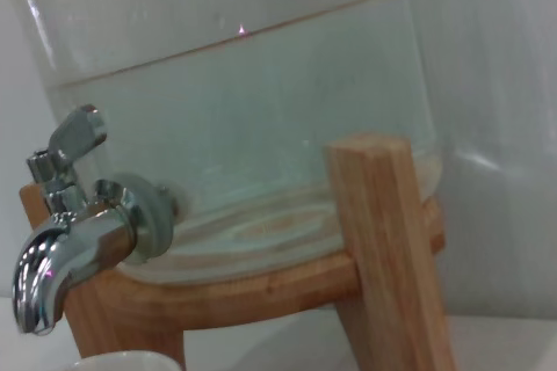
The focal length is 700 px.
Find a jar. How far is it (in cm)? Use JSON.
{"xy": [230, 55], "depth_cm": 23.0}
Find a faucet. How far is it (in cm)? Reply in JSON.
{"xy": [124, 223], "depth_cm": 24.2}
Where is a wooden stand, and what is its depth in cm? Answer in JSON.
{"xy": [380, 283], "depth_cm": 22.4}
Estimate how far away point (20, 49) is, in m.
0.516
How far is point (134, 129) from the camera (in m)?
0.240
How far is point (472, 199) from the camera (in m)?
0.373
